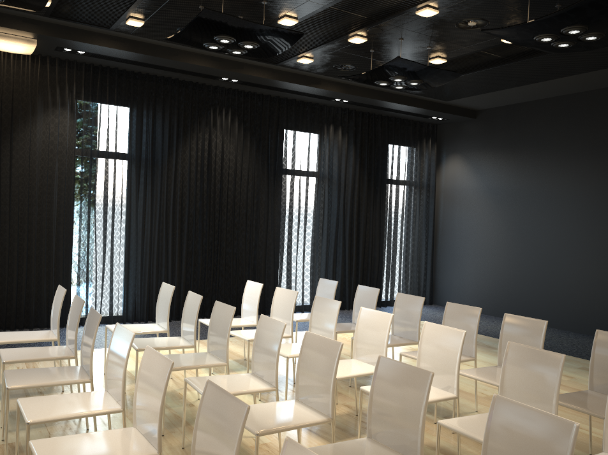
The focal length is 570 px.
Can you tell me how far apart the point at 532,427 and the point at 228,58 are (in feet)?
21.5

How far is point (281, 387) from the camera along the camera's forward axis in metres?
5.16

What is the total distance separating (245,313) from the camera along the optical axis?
601 centimetres

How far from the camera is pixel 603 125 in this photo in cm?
838

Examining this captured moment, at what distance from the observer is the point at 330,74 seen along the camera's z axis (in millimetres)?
8237

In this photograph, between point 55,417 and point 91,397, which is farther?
point 91,397

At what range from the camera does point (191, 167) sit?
326 inches

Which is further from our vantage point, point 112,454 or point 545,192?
point 545,192

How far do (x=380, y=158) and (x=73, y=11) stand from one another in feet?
18.5

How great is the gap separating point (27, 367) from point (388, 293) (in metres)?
6.40

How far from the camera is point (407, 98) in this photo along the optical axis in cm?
943

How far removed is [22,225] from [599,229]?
7.99 m

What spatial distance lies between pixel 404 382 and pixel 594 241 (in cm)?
694

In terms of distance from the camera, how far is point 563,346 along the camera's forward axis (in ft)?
24.7

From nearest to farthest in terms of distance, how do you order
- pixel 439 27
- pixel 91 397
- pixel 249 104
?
pixel 91 397
pixel 439 27
pixel 249 104

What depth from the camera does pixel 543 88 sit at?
8.58 m

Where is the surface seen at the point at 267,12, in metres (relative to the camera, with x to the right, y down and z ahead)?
(-0.38, -2.22, 5.85)

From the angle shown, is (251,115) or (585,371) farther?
(251,115)

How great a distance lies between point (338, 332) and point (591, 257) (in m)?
4.97

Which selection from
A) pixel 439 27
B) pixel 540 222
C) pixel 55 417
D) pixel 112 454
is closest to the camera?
pixel 112 454

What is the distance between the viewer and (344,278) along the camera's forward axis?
9.66 metres

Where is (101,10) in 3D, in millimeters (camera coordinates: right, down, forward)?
(-2149, -2307, 6008)

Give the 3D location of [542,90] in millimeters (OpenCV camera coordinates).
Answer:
(3631, -2092, 8665)
